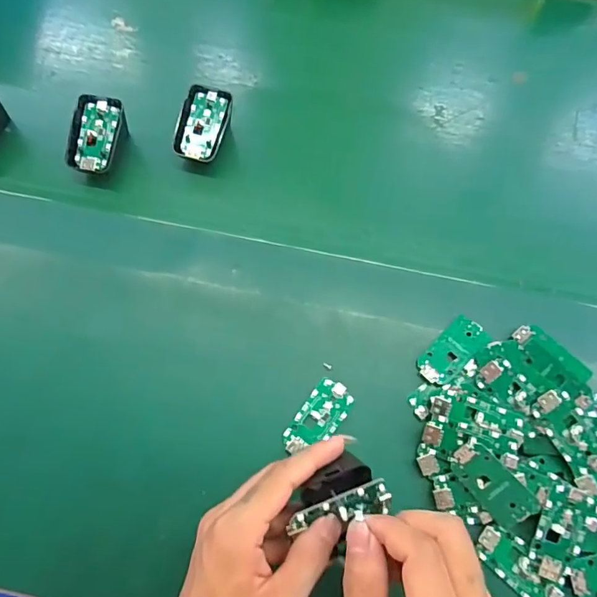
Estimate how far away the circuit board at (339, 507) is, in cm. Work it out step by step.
Edges: (286, 529), (390, 493)
Actual size: about 6.4 cm
Apparent size = sqrt((390 - 286)^2 + (529 - 493)^2) = 110 px
Focal length: about 460 px
Depth = focal length * actual size / apparent size = 460 * 6.4 / 110 = 26.8 cm
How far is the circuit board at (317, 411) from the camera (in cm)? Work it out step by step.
Edges: (339, 381), (288, 454)
Actual size: about 6.8 cm
Apparent size = sqrt((339 - 288)^2 + (454 - 381)^2) = 89 px
Depth = focal length * actual size / apparent size = 460 * 6.8 / 89 = 35.1 cm
